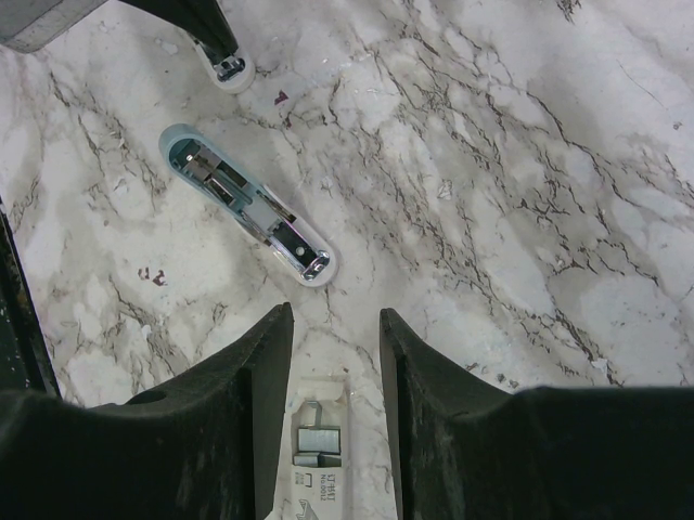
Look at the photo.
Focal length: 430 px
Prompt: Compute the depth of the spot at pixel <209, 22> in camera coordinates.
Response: 215 millimetres

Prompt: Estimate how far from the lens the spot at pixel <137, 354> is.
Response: 268 millimetres

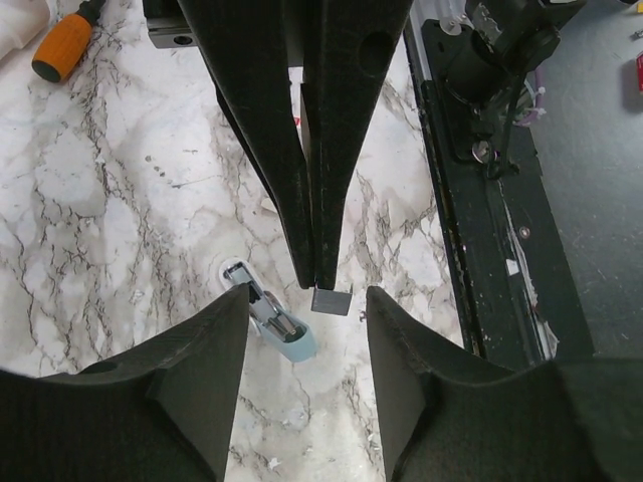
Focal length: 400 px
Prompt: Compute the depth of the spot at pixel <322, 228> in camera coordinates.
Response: 116 millimetres

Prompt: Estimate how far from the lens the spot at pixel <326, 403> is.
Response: 310 millimetres

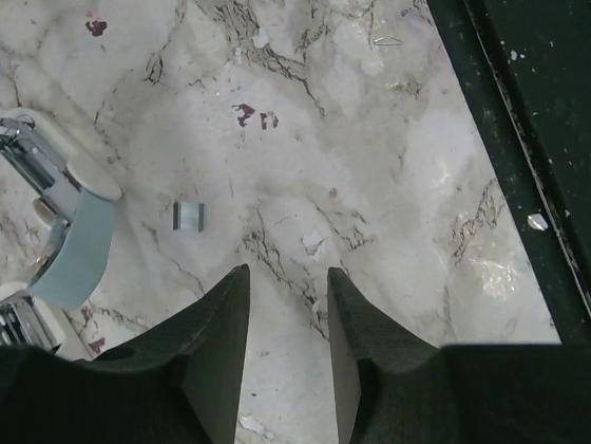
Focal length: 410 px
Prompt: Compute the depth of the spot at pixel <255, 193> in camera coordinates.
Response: 194 millimetres

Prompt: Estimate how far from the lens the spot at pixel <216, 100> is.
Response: 191 millimetres

